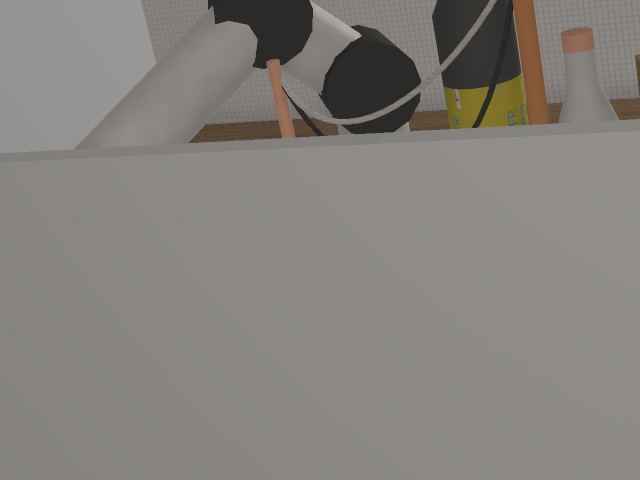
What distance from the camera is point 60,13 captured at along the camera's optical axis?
184.00 inches

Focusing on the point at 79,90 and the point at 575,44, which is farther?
the point at 79,90

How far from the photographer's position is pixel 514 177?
2.247 ft

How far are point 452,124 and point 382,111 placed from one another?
0.33 metres

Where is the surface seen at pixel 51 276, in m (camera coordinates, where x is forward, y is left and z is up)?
(0.866, 0.186, -0.025)

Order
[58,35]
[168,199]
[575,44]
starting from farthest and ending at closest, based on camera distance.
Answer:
[58,35]
[575,44]
[168,199]

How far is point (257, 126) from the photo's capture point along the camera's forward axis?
2.01 meters

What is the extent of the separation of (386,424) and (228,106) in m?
1.31

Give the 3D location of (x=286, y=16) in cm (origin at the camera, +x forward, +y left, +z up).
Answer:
(135.0, 3.6, 24.1)

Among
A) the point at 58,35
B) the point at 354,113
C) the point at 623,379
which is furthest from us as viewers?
the point at 58,35

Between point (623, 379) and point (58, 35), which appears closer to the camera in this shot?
point (623, 379)

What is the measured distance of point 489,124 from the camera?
137.6cm

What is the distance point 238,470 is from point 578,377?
26.3cm

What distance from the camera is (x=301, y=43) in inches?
53.60

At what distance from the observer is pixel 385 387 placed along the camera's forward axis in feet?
2.56

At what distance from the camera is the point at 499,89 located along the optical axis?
136.4 centimetres

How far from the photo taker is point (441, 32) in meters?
1.36

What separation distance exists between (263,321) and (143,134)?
52.1 cm

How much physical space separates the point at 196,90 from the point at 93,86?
3.55 metres

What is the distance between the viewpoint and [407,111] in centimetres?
140.4

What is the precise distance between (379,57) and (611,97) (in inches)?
20.39

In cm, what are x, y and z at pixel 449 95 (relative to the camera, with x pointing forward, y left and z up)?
(139.1, -14.4, 16.0)

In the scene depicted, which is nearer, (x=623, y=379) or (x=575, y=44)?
(x=623, y=379)
